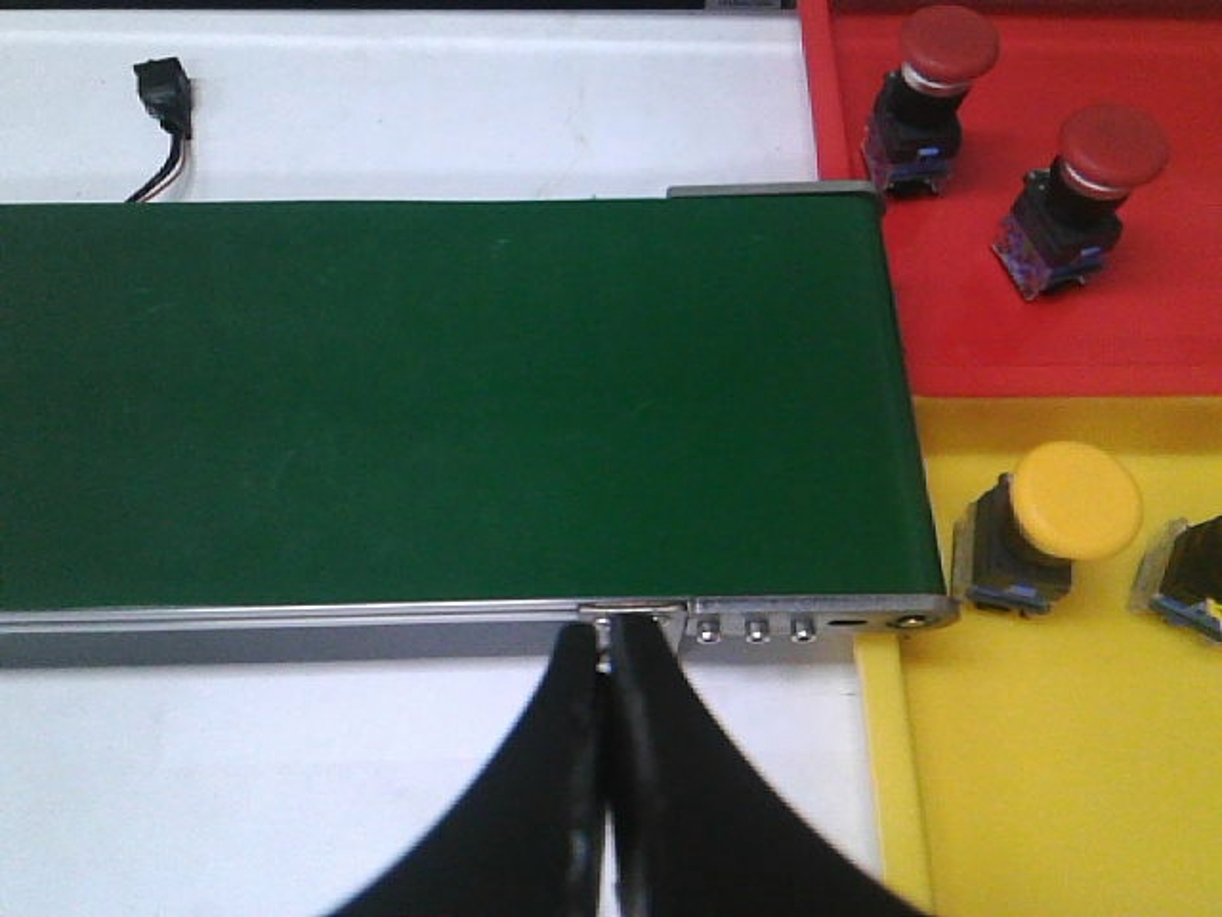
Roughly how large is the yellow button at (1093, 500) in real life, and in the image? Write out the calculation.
Physical span ≈ 3.7 cm
Edges: (1012, 500), (1140, 500)
Span in the image = 1140 − 1012 = 128 px
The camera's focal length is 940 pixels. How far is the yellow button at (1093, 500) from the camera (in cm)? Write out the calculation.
Distance from the camera = focal length × physical span ÷ span in the image = 940 × 3.7 ÷ 128 = 27.2 cm
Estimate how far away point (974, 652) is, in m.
0.336
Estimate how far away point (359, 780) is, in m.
0.321
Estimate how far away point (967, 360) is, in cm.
38.4
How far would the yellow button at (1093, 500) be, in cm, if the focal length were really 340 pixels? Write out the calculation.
Distance from the camera = focal length × physical span ÷ span in the image = 340 × 3.7 ÷ 128 = 9.8 cm
